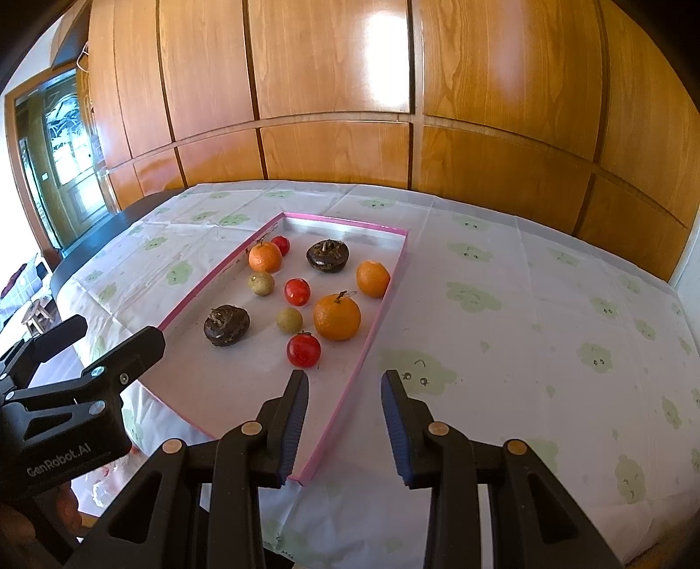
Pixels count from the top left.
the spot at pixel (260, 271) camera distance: 28 centimetres
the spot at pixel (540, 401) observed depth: 18 centimetres
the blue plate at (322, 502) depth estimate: Not in frame
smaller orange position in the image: (372, 278)
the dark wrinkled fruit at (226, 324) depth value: 22 centimetres
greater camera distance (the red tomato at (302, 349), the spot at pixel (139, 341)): The red tomato at (302, 349)
